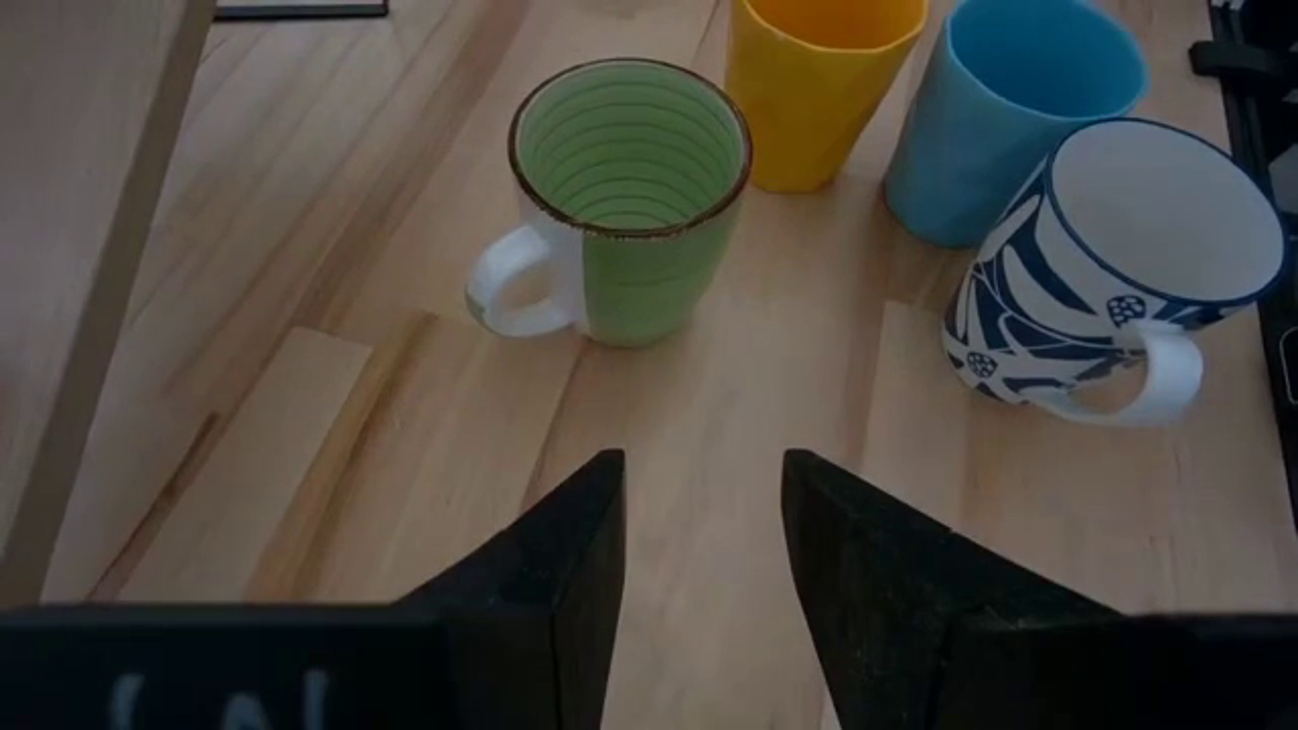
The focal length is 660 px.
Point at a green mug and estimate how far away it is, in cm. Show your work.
Pixel: (629, 132)
Edge pixels: (580, 329), (654, 61)
Apparent span = √((654 - 580)² + (329 - 61)²) = 278 px
Real span ≈ 11.0 cm
Distance from the camera = focal length × real span / apparent span = 660 × 11.0 / 278 = 26.1 cm
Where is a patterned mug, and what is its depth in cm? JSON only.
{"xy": [1132, 246], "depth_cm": 25.7}
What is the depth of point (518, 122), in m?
0.235
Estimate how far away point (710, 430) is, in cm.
30.0
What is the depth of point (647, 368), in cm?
31.3
